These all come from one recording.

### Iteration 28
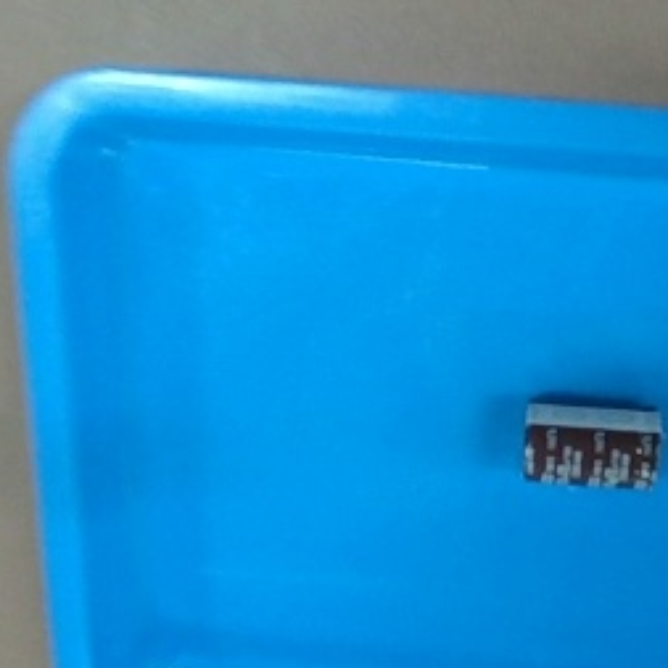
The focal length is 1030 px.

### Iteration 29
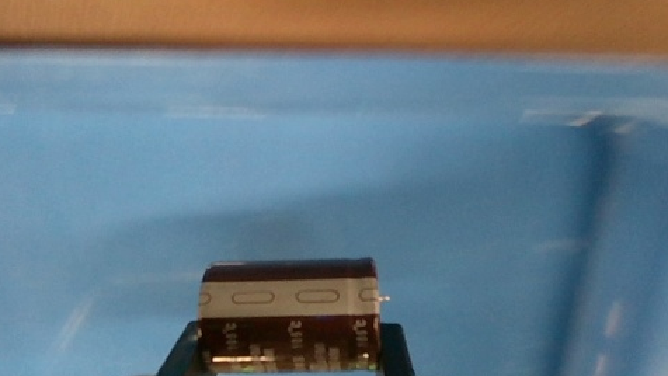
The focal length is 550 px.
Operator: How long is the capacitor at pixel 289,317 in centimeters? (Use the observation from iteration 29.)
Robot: ~4.7 centimetres.
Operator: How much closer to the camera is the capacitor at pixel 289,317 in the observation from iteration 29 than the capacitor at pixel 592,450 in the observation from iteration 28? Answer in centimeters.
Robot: 20.7 centimetres.
